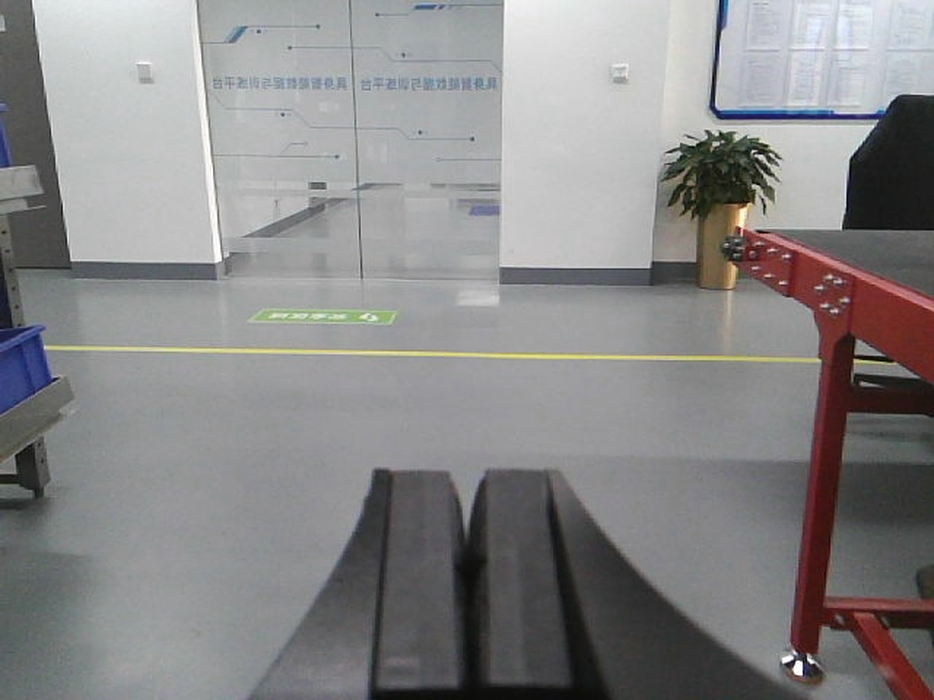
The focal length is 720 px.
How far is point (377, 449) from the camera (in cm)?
222.6
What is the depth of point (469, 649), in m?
0.080
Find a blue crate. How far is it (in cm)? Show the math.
Position in the image: (24, 363)
Endpoints: (26, 327), (26, 397)
Apparent span = 397 − 327 = 70 px
Actual span ≈ 16.6 cm
Distance from the camera = focal length × actual span ÷ apparent span = 720 × 16.6 ÷ 70 = 170.7 cm
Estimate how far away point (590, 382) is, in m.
2.795
